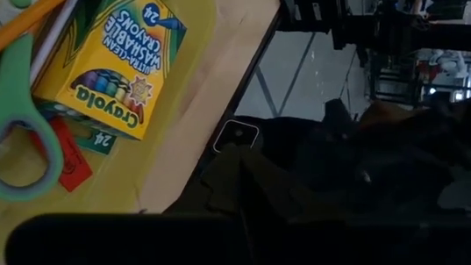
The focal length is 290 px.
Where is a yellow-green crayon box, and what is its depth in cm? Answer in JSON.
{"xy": [100, 84], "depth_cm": 17.4}
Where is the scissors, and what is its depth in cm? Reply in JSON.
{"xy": [12, 107], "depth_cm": 14.4}
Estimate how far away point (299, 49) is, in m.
2.385
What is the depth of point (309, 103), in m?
2.730
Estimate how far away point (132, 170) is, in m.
0.218
